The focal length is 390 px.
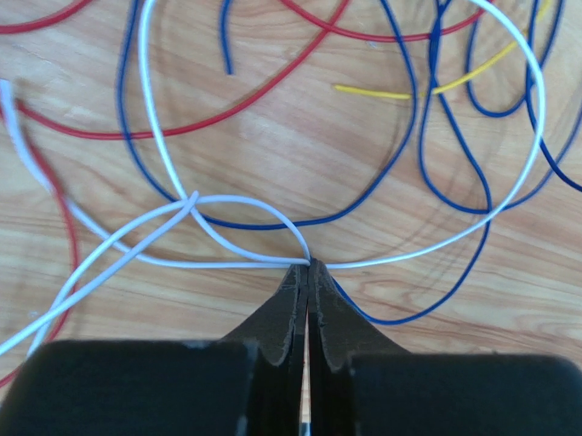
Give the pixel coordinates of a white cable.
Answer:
(193, 200)

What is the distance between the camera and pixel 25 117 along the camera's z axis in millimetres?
110

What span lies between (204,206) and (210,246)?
15 millimetres

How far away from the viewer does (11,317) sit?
12.9 cm

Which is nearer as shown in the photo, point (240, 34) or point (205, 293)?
point (240, 34)

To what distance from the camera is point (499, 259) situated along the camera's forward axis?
0.596 ft

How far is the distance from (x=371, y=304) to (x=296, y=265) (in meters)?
0.049

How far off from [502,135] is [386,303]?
0.085m

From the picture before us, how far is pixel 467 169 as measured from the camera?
158mm

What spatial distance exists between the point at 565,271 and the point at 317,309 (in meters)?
0.172

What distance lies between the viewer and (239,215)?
138 mm

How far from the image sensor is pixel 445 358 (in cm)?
3.2

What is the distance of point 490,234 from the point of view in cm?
17.4

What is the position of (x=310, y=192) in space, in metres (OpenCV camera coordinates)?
(0.007, -0.009, 0.142)

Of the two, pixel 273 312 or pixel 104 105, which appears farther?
pixel 104 105

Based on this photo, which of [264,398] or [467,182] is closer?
[264,398]

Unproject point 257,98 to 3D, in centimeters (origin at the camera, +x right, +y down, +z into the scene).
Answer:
(-1.0, -3.8, 12.5)

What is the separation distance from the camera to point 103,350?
1.33 inches
